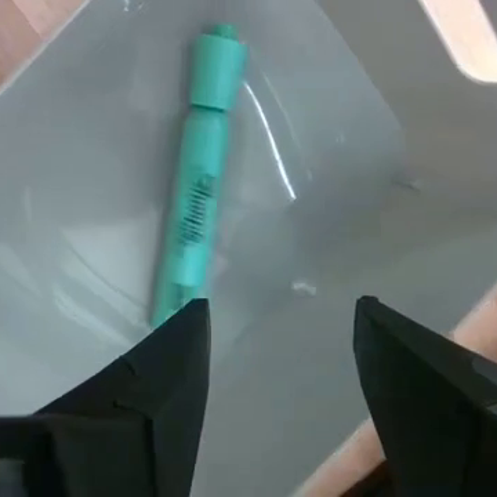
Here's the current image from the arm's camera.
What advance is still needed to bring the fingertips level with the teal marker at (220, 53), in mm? 76
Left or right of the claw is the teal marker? left
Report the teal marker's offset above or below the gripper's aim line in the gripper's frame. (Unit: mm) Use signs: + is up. +63
